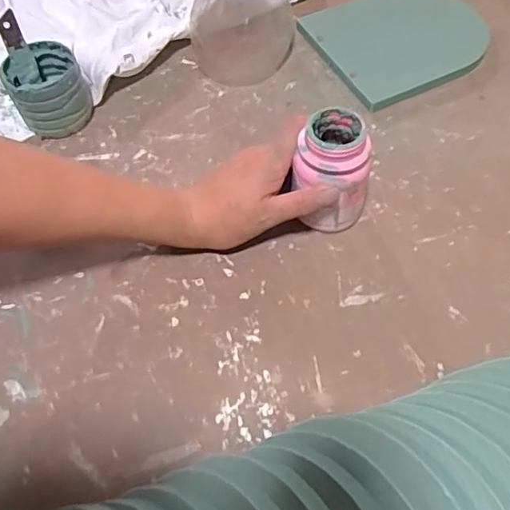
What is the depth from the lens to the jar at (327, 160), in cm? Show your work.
Edge pixels: (337, 107), (324, 233)
Physical size parallel to the image plane ~ 9.4 cm
Apparent size = sqrt((337 - 324)**2 + (233 - 107)**2) = 127 px
Focal length ~ 540 px
Distance from the camera = focal length * physical size / apparent size = 540 * 9.4 / 127 = 40.0 cm
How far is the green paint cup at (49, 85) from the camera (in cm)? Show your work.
Edge pixels: (25, 45), (71, 135)
Physical size parallel to the image plane ~ 9.2 cm
Apparent size = sqrt((71 - 25)**2 + (135 - 45)**2) = 101 px
Distance from the camera = focal length * physical size / apparent size = 540 * 9.2 / 101 = 49.2 cm
